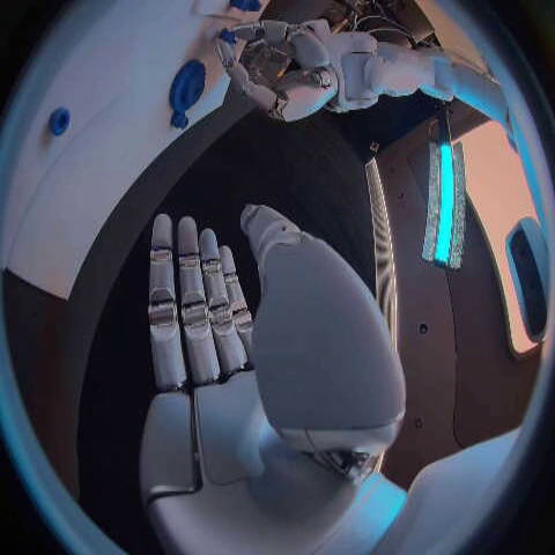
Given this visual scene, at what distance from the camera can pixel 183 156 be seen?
9.66 inches

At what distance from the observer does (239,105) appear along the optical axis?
0.33 metres

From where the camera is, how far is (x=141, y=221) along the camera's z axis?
0.705ft

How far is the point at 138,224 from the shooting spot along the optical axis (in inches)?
8.20

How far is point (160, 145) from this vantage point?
0.504 ft

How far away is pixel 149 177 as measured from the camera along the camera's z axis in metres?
0.18
